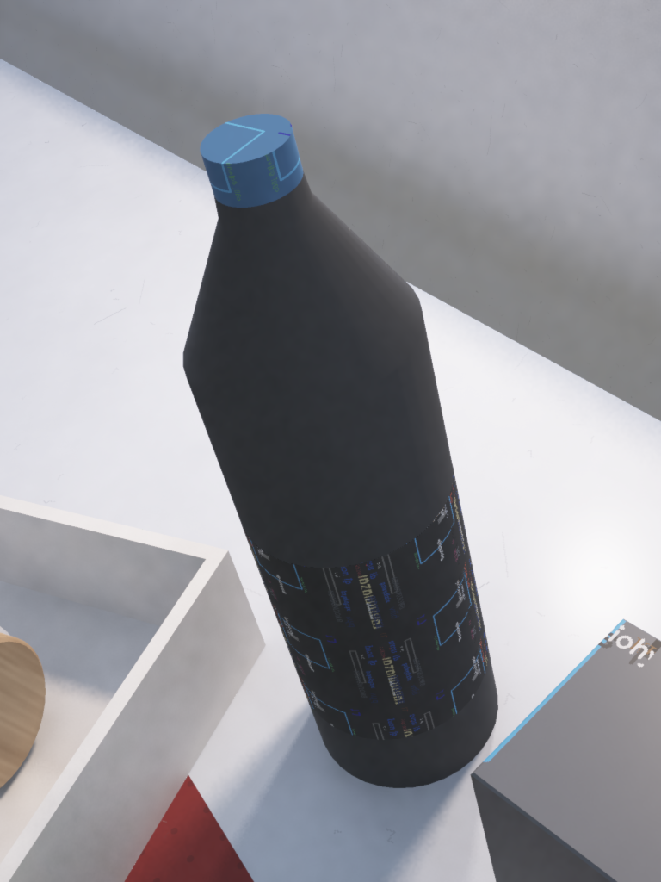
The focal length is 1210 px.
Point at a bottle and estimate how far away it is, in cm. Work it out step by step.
Position in the image: (339, 466)
Edge pixels: (222, 473), (445, 428)
Size in the image = √((445 - 222)² + (473 - 428)²) = 227 px
True size ≈ 8.5 cm
Distance from the camera = focal length × true size / size in the image = 1210 × 8.5 / 227 = 45.3 cm
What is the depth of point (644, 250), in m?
0.751
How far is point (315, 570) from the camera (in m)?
0.455
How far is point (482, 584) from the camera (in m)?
0.632
